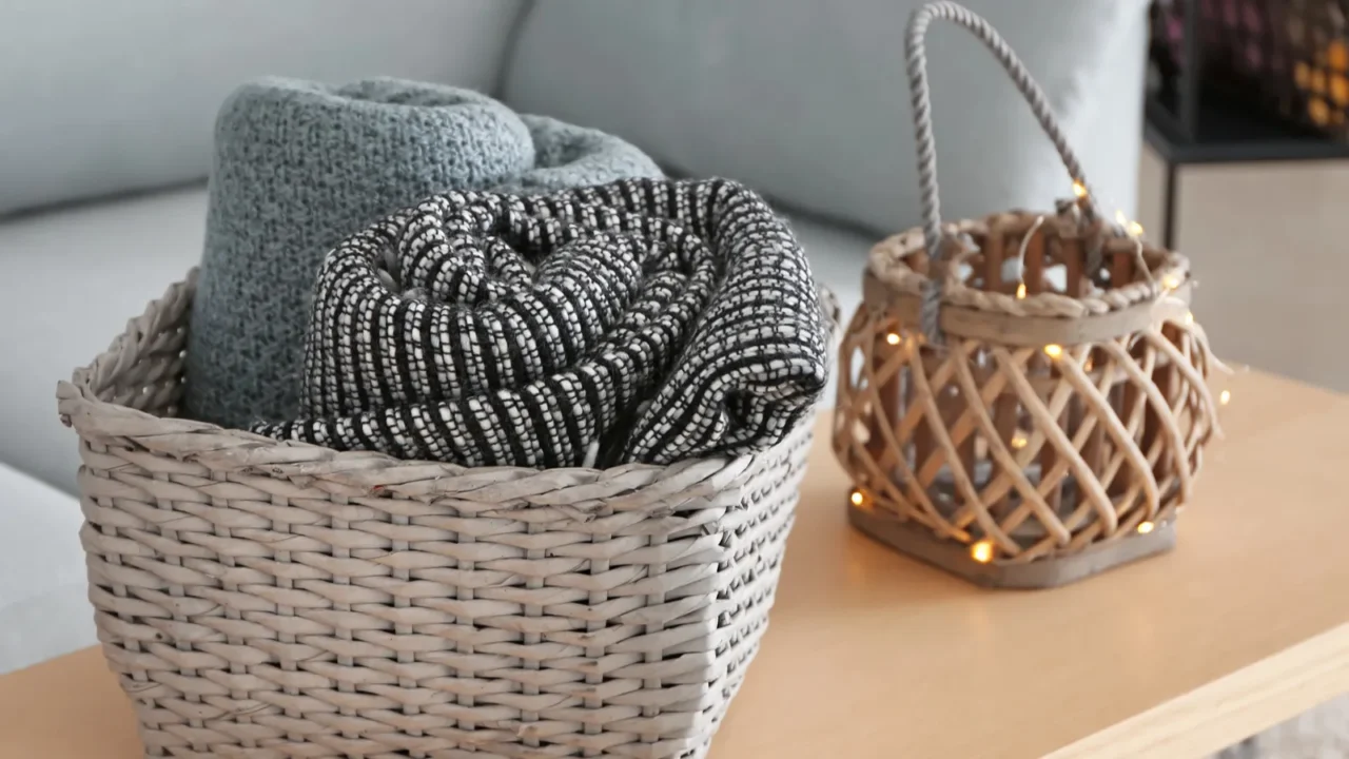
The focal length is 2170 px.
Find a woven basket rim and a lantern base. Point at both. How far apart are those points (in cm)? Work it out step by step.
Woven basket rim: at (370, 462), depth ~ 96.1 cm
Lantern base: at (1008, 571), depth ~ 120.5 cm
Difference across the image ~ 32.9 cm
Depth difference = 120.5 - 96.1 = 24.4 cm
Straight-line distance = sqrt(difference across the image**2 + depth difference**2) = sqrt(32.9**2 + 24.4**2) = 41.0 cm
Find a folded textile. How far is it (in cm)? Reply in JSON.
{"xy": [563, 330], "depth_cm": 101.4}
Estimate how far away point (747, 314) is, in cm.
98.9
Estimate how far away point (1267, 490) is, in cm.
132.7
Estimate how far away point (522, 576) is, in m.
0.975
